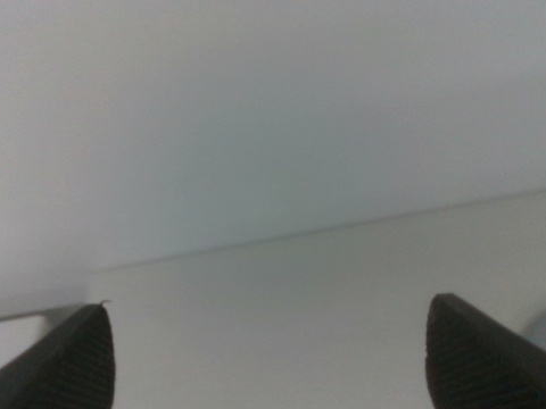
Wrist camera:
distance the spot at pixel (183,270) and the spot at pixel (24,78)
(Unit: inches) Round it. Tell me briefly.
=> Looks like 11 in.
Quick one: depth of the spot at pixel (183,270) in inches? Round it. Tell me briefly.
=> Looks like 25 in.
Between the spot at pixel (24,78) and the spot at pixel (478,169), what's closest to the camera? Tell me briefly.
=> I'd say the spot at pixel (24,78).
